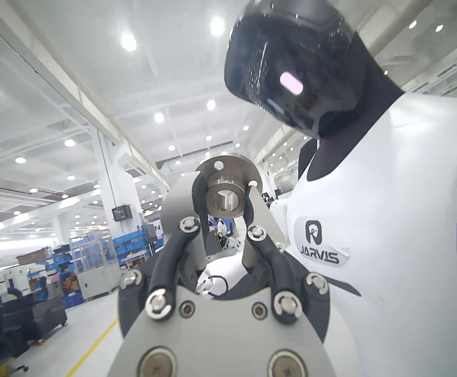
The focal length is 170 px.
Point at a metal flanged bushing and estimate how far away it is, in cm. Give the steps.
Pixel: (227, 173)
Opposite edges: (222, 153), (240, 215)
Size in the image = √((240 - 222)² + (215 - 153)²) = 65 px
True size ≈ 5.4 cm
Depth = focal length · true size / size in the image = 170 · 5.4 / 65 = 14.1 cm
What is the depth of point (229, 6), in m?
3.59
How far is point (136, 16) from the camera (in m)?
3.29
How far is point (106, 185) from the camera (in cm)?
599.7
